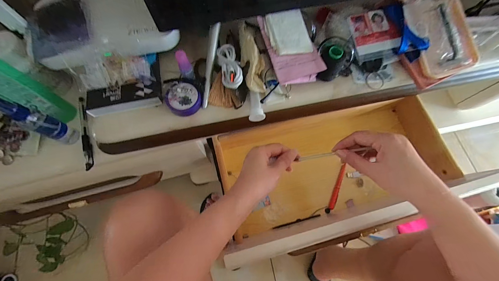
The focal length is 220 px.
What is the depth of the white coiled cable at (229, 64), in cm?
31.8
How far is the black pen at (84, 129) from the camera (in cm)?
39.1
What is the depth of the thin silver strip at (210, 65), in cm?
33.2
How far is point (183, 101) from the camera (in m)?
0.32
